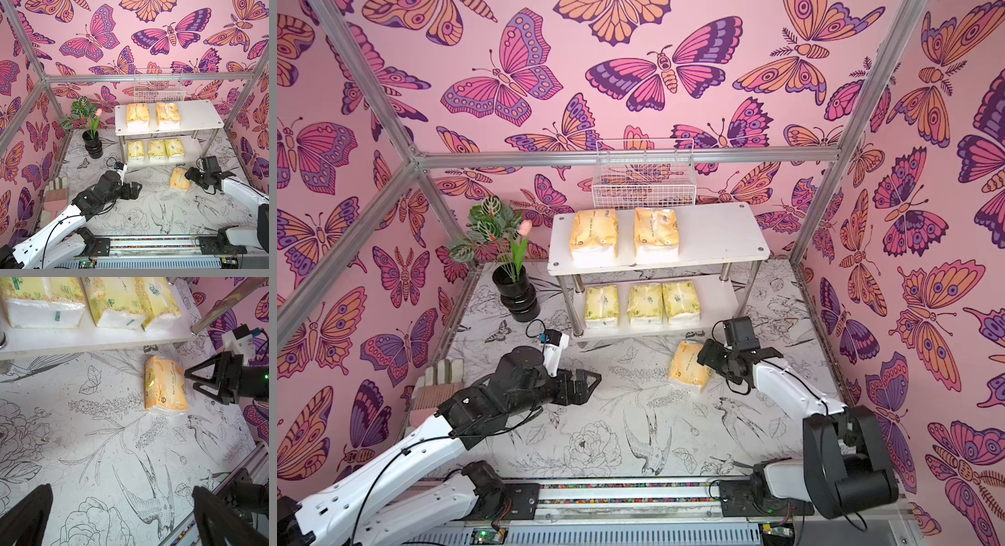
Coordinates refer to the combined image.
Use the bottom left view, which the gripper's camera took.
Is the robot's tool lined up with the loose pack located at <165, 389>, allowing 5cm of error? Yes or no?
no
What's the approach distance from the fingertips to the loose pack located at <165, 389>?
Something like 25.5cm.
